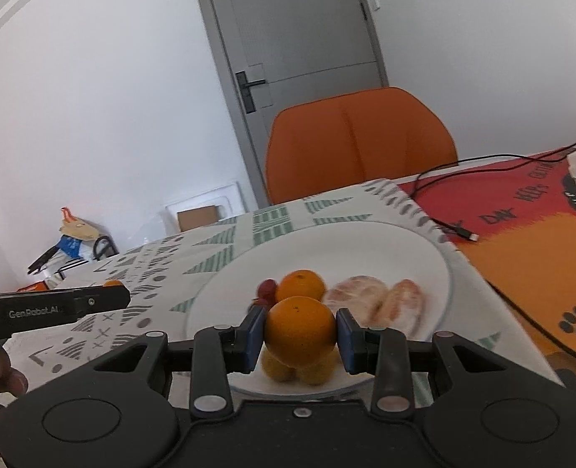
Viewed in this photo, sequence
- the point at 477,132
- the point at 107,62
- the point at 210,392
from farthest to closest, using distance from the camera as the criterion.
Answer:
the point at 107,62, the point at 477,132, the point at 210,392

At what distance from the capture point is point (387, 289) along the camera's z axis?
24.3 centimetres

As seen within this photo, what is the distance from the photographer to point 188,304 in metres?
0.326

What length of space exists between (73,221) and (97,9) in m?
1.370

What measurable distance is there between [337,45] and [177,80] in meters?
0.897

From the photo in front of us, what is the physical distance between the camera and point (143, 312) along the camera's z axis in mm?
334

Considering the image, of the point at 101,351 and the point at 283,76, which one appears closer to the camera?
the point at 101,351

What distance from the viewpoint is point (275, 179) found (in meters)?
0.715

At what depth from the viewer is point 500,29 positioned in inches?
22.24

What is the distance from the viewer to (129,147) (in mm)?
1635

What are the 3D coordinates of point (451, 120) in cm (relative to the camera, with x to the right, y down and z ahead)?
(64.3, -45.4, 106.0)

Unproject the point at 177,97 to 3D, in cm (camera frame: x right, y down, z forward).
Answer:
(-61.8, -75.6, 154.9)

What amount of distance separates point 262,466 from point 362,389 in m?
0.154

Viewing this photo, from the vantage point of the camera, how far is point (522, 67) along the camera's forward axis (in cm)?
55.8

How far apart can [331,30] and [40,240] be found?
2417 mm

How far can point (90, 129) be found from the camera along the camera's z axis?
1568 mm

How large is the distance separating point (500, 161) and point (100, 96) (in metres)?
1.961

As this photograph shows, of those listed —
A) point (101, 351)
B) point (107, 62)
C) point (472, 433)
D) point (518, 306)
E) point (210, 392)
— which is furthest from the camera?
point (107, 62)

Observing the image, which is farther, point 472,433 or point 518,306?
point 518,306

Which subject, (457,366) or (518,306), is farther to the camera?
(518,306)

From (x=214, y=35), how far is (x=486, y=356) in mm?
1798

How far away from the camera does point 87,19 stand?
1.277 meters

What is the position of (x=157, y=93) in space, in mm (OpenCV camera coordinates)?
(-745, -787, 1529)
